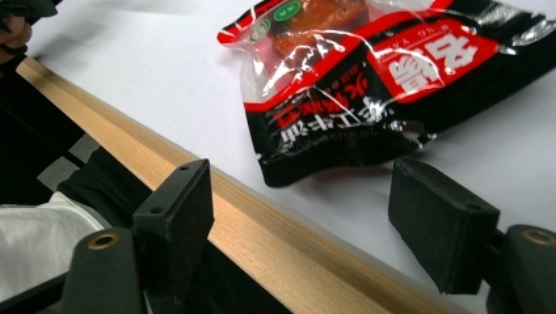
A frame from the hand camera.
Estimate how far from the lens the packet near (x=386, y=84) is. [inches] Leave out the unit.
4.3
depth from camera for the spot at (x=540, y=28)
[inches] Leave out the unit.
3.9
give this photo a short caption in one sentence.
a robot gripper's black jaws are open near a shiny snack packet on a white table.
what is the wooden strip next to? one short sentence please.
the wooden strip runs along the edge of the white tabletop.
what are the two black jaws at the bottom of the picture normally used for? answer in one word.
gripping
